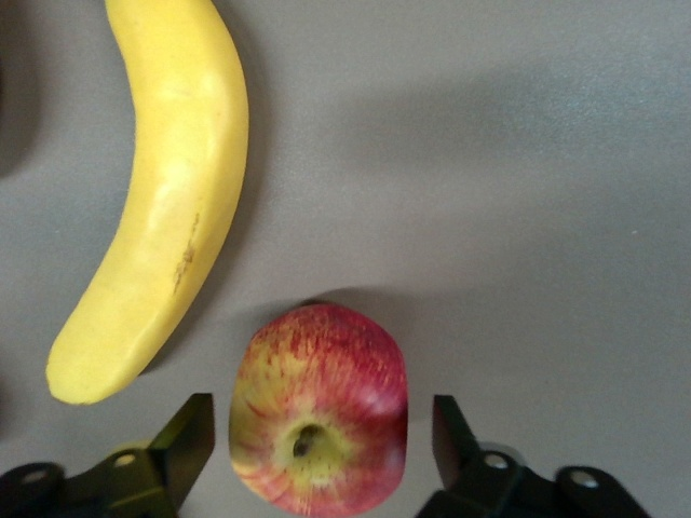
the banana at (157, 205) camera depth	14.5 centimeters
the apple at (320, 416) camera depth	13.1 centimeters
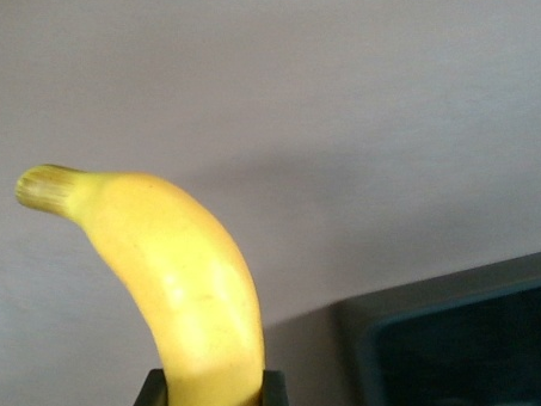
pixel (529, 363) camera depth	34.1 centimeters
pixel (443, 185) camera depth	34.1 centimeters
